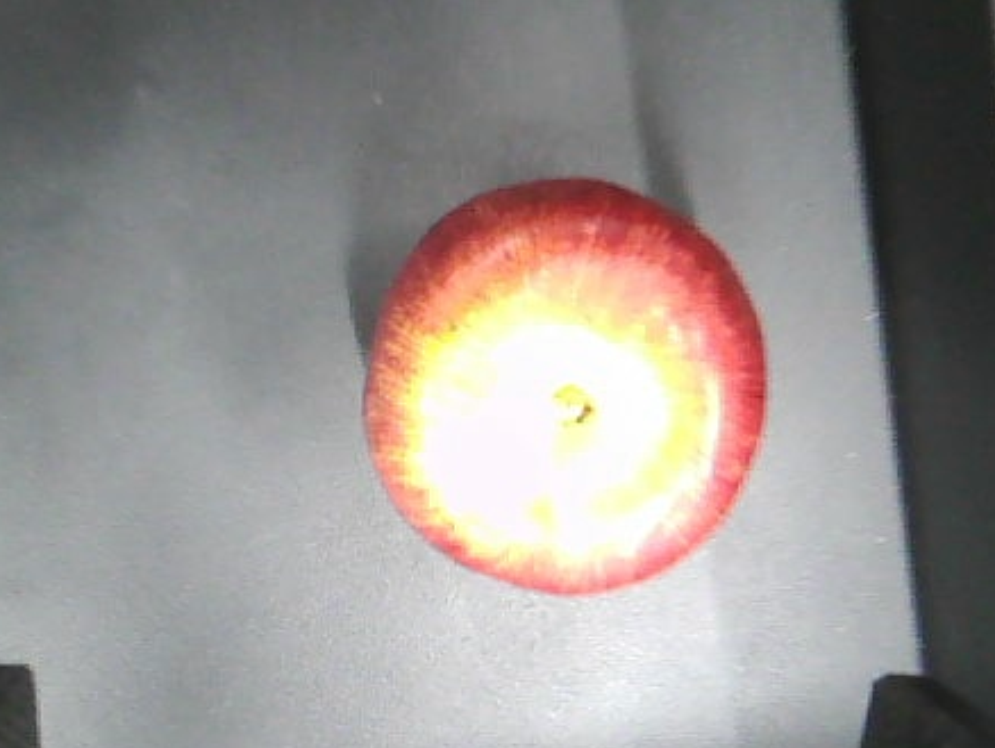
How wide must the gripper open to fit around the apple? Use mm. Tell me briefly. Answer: Around 68 millimetres across.
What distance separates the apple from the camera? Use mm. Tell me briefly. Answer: Its depth is about 186 millimetres.
